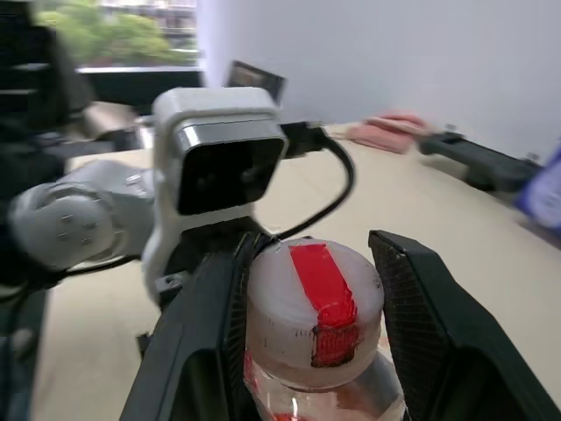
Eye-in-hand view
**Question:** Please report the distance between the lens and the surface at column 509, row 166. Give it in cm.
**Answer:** 59.5

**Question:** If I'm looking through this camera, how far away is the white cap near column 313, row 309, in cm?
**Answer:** 8.0

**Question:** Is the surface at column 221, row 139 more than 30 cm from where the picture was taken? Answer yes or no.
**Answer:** no

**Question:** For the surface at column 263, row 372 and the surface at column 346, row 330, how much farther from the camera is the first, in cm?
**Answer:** 2.5

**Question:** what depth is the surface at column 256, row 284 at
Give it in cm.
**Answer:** 8.8

